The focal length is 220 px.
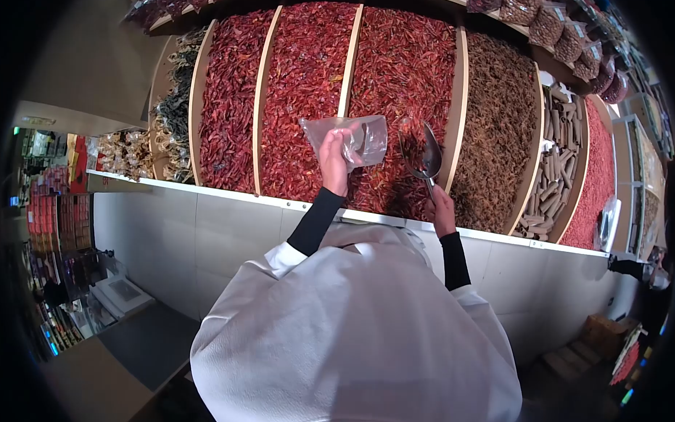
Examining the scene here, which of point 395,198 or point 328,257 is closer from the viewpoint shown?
point 328,257

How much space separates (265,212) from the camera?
1.44 meters

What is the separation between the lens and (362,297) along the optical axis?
0.28 m

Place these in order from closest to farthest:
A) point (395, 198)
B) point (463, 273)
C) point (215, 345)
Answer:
1. point (215, 345)
2. point (463, 273)
3. point (395, 198)

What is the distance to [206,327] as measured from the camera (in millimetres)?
223

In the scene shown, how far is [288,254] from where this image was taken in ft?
1.39

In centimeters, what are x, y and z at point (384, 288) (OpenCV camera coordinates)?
(6.6, 11.0, 30.0)

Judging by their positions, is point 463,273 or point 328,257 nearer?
point 328,257

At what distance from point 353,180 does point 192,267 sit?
1976 millimetres

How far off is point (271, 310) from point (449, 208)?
426mm

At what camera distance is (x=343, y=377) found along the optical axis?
6.49 inches

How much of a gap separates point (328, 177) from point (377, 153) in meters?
0.16

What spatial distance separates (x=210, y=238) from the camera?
1.66m

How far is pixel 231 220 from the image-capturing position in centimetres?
155.5

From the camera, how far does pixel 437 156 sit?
0.48 meters

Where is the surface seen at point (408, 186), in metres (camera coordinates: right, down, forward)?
(0.210, -0.073, 0.637)

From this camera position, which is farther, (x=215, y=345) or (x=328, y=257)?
(x=328, y=257)

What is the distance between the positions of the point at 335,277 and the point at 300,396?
19.2 centimetres

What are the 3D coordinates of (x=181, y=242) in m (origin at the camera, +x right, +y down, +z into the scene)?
(-1.593, 0.319, 1.851)

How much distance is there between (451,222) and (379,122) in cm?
28.4

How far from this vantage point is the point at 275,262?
417mm

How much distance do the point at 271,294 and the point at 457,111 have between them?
2.001 feet

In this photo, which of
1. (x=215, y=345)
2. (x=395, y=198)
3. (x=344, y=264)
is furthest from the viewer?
(x=395, y=198)
